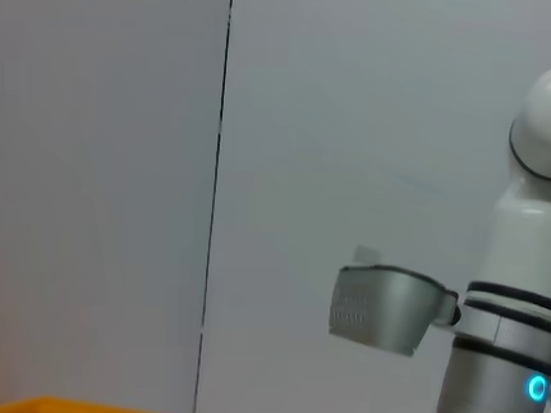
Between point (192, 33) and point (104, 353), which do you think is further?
point (192, 33)

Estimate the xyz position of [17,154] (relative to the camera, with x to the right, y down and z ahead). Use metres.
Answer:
(-0.208, -0.042, 0.631)

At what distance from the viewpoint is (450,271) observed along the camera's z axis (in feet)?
2.808

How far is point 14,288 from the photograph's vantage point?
24.93 inches

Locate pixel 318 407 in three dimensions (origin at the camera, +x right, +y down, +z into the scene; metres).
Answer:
(0.049, 0.228, 0.884)

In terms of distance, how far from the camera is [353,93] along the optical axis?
909 mm

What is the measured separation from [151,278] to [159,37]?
256 millimetres

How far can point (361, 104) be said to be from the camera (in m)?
0.905

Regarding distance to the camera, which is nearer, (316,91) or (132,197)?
(132,197)

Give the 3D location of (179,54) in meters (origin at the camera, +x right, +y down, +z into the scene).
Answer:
(-0.106, -0.169, 0.866)

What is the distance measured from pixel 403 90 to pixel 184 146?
258mm

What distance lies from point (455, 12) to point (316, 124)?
0.659 ft

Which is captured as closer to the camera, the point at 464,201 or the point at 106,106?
the point at 106,106

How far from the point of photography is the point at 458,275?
2.799 ft

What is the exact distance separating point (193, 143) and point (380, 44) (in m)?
0.246

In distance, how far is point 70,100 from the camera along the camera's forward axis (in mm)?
694

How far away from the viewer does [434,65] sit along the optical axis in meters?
0.884

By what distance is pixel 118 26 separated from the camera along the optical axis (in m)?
0.759

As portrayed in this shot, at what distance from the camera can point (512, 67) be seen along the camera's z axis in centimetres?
85.8

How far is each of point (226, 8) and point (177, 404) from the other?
48.2 centimetres

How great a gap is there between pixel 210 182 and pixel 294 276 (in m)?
0.155
